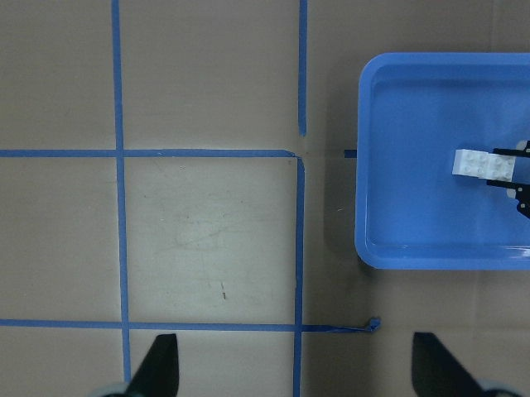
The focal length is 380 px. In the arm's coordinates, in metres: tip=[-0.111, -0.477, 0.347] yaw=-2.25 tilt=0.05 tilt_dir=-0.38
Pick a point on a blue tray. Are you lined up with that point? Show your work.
Blue tray: at (429, 105)
Spot straight below the gripper: (282, 225)
Offset right in the image ≈ 0.191 m
Offset up in the image ≈ 0.153 m
Image right, in the arm's axes = (cos(yaw), sin(yaw)) = (cos(-2.25), sin(-2.25)) = (-0.628, -0.778)
Image up, in the arm's axes = (-sin(yaw), cos(yaw)) = (0.778, -0.628)
Move = offset right · image right + offset up · image up = 0.191 · (-0.628, -0.778) + 0.153 · (0.778, -0.628) = (-0.001, -0.245) m
Target = tip + move = (-0.111, -0.477) + (-0.001, -0.245) = (-0.112, -0.722) m
Length of the move = √((-0.001)² + (-0.245)²) = 0.245 m
Lined up (within 0.02 m)? 0.245 ≥ 0.02, so no
